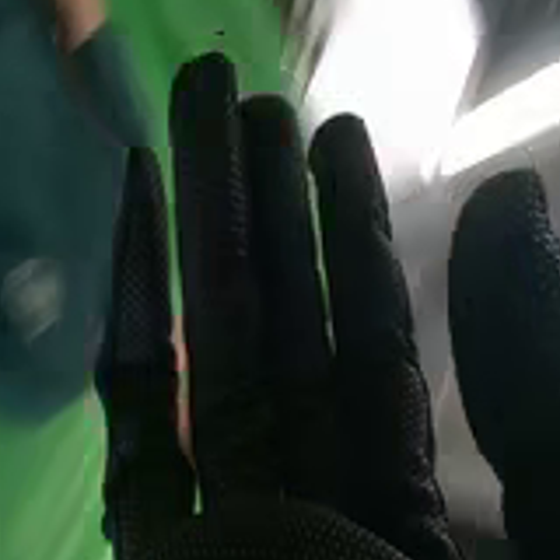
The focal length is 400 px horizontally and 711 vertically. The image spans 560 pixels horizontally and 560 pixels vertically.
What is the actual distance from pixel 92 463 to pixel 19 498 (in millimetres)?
196

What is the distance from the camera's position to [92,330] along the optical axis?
33.52 inches

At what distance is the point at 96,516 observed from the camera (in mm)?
1218

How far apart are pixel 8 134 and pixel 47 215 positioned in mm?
99

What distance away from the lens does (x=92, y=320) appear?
84.7 cm

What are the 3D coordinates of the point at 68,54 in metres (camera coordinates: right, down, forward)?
(-0.418, -0.250, 0.791)

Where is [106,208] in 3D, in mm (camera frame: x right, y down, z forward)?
(-368, -85, 845)

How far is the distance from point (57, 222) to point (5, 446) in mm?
580

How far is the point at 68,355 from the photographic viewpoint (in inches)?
32.72

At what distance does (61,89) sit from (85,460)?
704 millimetres

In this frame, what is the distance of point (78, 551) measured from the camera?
118.3 cm

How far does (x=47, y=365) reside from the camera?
80.8cm

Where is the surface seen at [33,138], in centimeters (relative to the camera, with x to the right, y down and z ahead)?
(-46.0, -14.8, 74.4)

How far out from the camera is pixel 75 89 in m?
0.80

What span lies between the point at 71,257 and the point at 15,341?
0.14 metres

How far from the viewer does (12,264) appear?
0.74 meters

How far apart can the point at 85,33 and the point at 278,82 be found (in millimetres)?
943

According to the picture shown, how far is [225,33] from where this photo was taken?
4.988 feet
